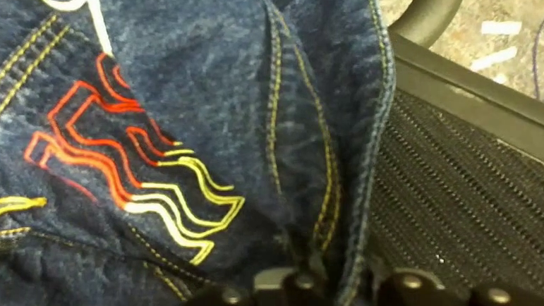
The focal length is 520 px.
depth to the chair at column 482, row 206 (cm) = 21
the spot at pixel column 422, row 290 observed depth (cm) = 12
